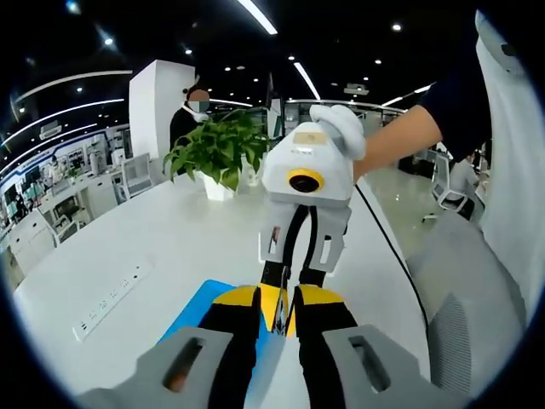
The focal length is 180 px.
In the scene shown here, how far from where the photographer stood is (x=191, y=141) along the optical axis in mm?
578

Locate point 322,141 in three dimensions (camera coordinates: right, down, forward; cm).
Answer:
(3.2, -4.5, 11.7)

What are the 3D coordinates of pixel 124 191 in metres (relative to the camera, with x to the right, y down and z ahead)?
(-1.911, -0.182, 1.673)

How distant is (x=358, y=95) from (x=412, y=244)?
5244 mm

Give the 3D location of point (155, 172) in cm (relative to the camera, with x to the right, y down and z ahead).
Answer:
(-192.2, -52.8, 236.9)

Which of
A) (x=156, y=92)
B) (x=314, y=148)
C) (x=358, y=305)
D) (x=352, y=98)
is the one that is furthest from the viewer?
(x=352, y=98)

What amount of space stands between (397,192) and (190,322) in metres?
3.892

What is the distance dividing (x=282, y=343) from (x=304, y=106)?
6.492 meters

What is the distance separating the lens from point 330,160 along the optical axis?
4.53 inches

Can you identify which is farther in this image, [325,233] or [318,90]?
[318,90]

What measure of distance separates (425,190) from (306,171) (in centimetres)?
470.0

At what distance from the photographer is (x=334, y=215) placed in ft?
0.524

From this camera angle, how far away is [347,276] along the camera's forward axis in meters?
0.321

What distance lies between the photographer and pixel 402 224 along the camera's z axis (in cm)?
206.6

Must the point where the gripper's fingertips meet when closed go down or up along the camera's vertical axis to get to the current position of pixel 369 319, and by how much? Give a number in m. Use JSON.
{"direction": "down", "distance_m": 0.128}

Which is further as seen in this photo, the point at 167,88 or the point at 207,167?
the point at 167,88

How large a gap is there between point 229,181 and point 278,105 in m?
1.701

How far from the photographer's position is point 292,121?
580.2 cm

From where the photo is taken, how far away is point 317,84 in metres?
4.561

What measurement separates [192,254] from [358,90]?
6147mm

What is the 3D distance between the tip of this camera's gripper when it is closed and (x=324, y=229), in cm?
6.9

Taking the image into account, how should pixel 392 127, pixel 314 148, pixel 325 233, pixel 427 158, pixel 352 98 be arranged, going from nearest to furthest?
pixel 314 148 < pixel 325 233 < pixel 392 127 < pixel 427 158 < pixel 352 98

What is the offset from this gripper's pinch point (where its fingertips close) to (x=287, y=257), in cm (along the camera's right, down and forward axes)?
(0.7, -1.1, 4.4)

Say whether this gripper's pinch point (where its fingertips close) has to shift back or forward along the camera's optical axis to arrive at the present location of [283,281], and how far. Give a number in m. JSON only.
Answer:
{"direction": "forward", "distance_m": 0.034}

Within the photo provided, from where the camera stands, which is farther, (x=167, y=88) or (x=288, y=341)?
(x=167, y=88)

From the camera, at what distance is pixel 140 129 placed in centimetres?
229.7

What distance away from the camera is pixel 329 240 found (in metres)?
0.156
